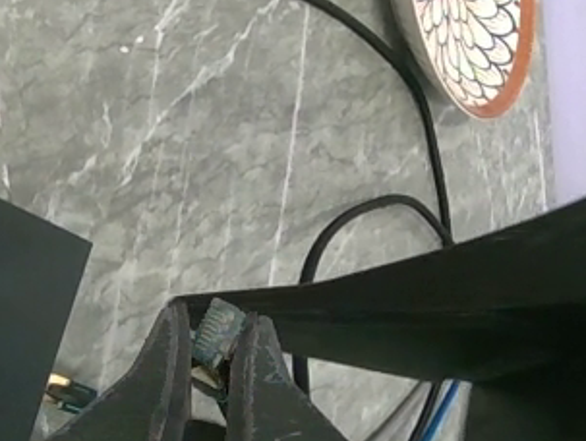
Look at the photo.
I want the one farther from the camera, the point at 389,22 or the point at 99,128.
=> The point at 389,22
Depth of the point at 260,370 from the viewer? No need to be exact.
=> 11 cm
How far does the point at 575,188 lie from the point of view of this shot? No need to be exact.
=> 80 cm
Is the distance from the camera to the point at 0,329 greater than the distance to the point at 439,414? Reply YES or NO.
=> NO
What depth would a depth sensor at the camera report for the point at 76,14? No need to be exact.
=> 32 cm
